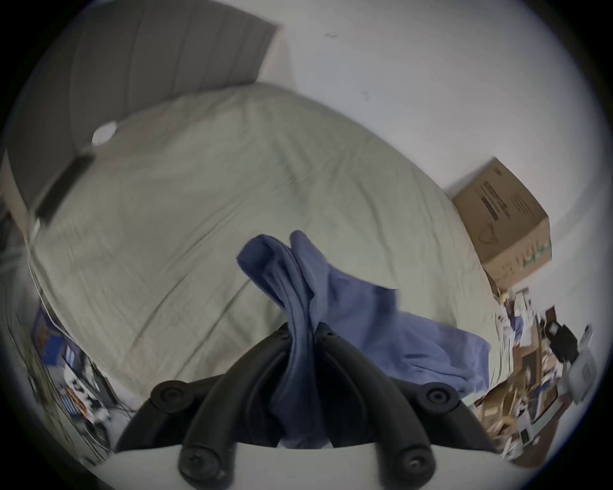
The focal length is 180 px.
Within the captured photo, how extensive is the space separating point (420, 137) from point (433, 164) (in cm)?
20.8

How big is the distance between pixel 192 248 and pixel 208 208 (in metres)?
0.06

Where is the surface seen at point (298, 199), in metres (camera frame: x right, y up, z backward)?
(-0.014, 0.073, -0.281)

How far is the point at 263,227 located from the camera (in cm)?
22.8

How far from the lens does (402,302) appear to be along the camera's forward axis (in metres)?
0.26

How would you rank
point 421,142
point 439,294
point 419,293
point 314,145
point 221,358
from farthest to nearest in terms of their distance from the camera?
point 421,142
point 314,145
point 439,294
point 419,293
point 221,358

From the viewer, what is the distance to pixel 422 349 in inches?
8.25

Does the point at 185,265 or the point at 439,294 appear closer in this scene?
the point at 185,265

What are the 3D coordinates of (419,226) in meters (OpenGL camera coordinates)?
(0.306, 0.054, -0.434)

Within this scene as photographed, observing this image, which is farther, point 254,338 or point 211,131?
point 211,131

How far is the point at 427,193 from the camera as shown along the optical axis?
2.210 ft

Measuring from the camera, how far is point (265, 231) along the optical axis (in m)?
0.23

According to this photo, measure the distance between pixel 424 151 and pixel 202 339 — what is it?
50.57 inches

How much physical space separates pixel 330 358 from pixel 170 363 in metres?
0.15

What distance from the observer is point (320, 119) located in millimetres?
594

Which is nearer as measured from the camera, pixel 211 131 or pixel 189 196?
pixel 189 196

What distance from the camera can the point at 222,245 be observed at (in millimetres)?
193

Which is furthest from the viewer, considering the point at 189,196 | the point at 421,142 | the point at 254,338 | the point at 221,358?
the point at 421,142

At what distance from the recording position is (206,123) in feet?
1.00

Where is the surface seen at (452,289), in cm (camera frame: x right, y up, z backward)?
(37.6, -11.3, -36.1)

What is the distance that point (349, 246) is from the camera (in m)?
0.28

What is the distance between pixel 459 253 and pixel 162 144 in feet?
2.94

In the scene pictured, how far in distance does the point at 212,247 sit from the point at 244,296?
67 mm
